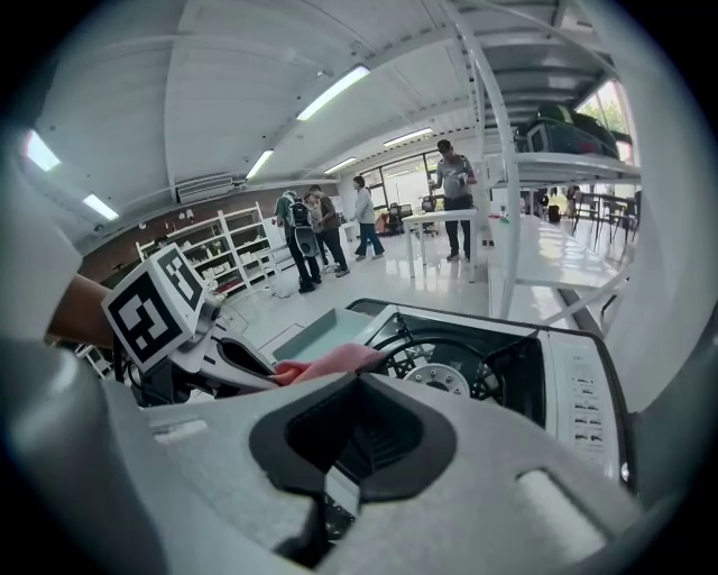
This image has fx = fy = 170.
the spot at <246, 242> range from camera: 392.5 cm
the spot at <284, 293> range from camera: 271.6 cm
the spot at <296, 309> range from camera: 215.8 cm
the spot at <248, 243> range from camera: 390.5 cm
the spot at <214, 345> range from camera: 13.5 cm
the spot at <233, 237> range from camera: 368.4 cm
